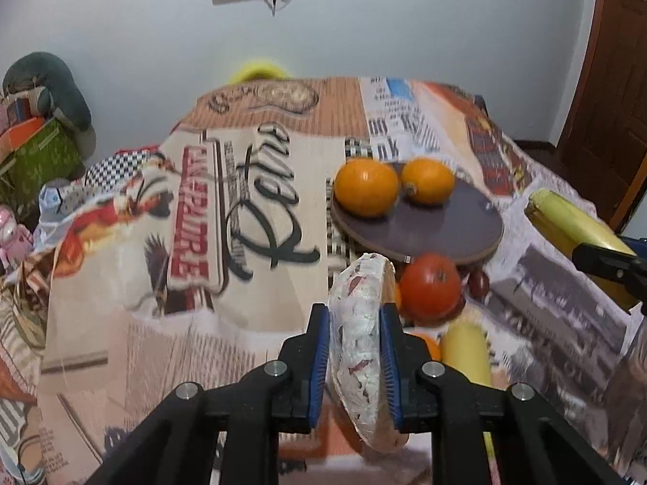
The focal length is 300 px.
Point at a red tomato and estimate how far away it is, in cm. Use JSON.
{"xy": [431, 286], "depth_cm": 20.7}
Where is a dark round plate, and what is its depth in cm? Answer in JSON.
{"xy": [464, 230], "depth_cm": 31.3}
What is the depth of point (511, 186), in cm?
39.3
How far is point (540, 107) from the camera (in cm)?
168.0
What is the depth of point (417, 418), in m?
0.061
